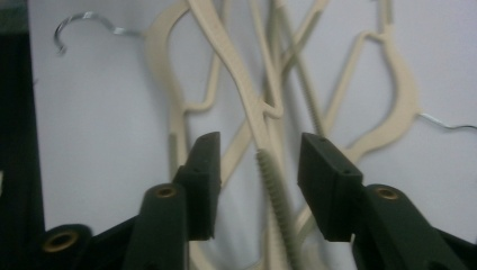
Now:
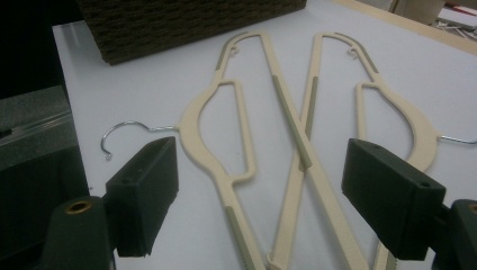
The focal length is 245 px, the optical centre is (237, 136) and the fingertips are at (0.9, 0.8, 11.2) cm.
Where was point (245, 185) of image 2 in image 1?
[199, 114]
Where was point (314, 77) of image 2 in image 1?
[317, 11]
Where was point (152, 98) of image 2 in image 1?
out of view
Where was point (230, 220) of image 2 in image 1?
[172, 147]
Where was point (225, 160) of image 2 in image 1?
[186, 84]
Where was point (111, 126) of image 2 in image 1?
[69, 16]
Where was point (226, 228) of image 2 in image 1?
[166, 155]
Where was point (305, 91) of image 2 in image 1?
[301, 24]
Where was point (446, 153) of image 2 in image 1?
[418, 131]
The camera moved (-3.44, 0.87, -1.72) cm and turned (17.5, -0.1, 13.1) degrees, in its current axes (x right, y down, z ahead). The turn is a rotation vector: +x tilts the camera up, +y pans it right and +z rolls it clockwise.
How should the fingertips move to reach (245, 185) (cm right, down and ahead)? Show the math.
Same point in image 1: (199, 114)
Lens distortion: small
Without the rotation = (199, 114) rotated by (-17.5, 0.1, -13.1) degrees = (203, 199)
Shift in x = 203 - 245 = -42 px
Pixels from centre = 203 - 237 = -34 px
Depth = (focal length * move right - pixels from centre * move ahead) / shift = (245 * (-3.44) - (-34) * (-1.72)) / (-42) = (-842.8 - 58.48) / (-42) = -901.28 / (-42) = 21.5 cm
Right of the camera = (x - centre x) * depth / focal length = (245 - 237) * 21.5 / 245 = 0.7 cm
Down from the camera = (y - centre y) * depth / focal length = (185 - 136) * 21.5 / 245 = 4.3 cm
Offset = (right, down, depth) - fingertips = (0.7, 4.3, 21.5) - (0.9, 0.8, 11.2) = (-0.2, 3.5, 10.3) cm
Between the fingers? no
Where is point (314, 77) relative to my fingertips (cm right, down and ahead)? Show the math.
Same point in image 1: (317, 11)
Lens distortion: small
Without the rotation = (317, 11) rotated by (-17.5, 0.1, -13.1) degrees = (290, 81)
Shift in x = 290 - 314 = -24 px
Pixels from centre = 290 - 237 = 53 px
Depth = (focal length * move right - pixels from centre * move ahead) / shift = (245 * (-3.44) - 53 * (-1.72)) / (-24) = (-842.8 - (-91.16)) / (-24) = -751.64 / (-24) = 31.3 cm
Right of the camera = (x - centre x) * depth / focal length = (314 - 237) * 31.3 / 245 = 9.8 cm
Down from the camera = (y - centre y) * depth / focal length = (77 - 136) * 31.3 / 245 = -7.5 cm
Offset = (right, down, depth) - fingertips = (9.8, -7.5, 31.3) - (0.9, 0.8, 11.2) = (8.9, -8.3, 20.1) cm
Between the fingers? no
